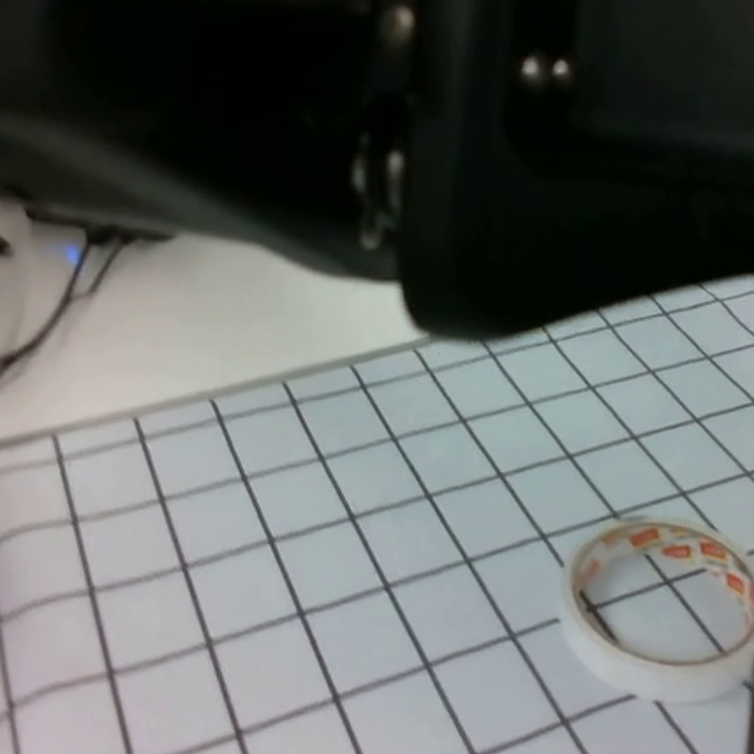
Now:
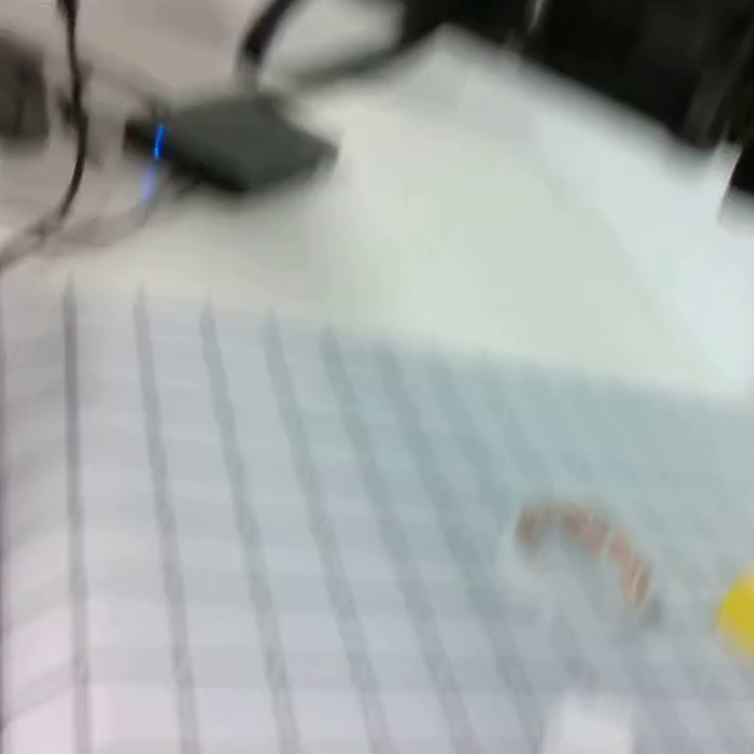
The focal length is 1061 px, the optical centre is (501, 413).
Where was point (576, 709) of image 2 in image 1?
out of view
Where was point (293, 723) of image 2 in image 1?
out of view
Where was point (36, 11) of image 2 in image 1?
out of view
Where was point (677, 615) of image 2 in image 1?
out of view
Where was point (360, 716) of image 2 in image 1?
out of view
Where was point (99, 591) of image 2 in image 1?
out of view
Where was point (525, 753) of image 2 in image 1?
out of view
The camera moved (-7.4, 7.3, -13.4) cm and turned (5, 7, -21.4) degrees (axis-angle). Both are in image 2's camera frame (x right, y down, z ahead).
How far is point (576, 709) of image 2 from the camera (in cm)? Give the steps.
In image 1: out of view, so can't triangulate
Depth ~ 48.5 cm
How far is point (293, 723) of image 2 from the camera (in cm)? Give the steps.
In image 1: out of view, so can't triangulate
Depth ~ 42.2 cm
